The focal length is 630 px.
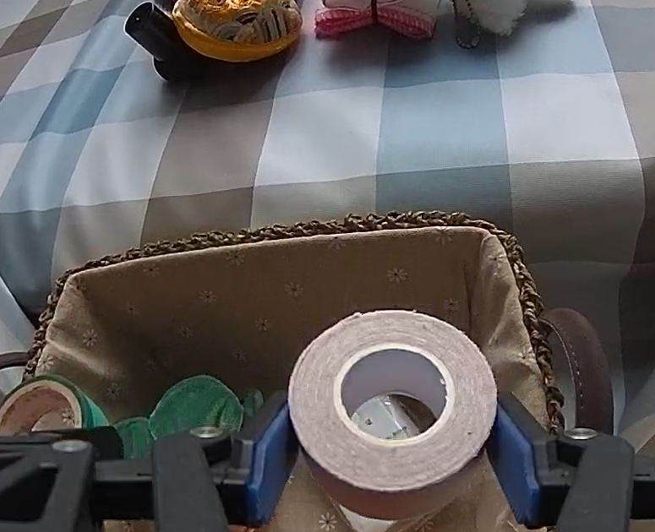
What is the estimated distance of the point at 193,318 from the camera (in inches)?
12.76

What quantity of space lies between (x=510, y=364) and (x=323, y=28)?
22.3cm

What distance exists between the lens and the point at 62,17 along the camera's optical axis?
0.507m

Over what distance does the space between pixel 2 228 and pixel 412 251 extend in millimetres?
256

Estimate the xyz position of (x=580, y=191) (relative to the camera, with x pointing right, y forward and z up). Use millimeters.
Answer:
(114, 271, 34)

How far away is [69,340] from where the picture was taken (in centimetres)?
30.4

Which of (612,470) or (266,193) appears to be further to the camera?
(266,193)

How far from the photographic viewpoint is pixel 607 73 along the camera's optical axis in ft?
0.986

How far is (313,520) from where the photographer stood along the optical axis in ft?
0.963

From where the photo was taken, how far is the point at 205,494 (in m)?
0.086

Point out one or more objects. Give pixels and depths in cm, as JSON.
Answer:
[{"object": "beige tape roll", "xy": [328, 406], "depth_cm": 13.7}, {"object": "basket", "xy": [295, 230], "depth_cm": 28.7}, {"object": "green roll", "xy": [40, 406], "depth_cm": 21.8}]

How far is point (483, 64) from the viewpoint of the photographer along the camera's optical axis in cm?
32.5

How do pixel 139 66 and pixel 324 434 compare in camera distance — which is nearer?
pixel 324 434

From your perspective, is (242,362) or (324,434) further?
(242,362)

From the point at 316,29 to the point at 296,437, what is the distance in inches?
12.01

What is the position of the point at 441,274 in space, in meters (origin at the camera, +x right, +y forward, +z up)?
(0.051, 0.279, -0.004)

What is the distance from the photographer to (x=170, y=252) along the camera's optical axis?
0.303 meters

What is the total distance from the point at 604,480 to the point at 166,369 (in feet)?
0.986
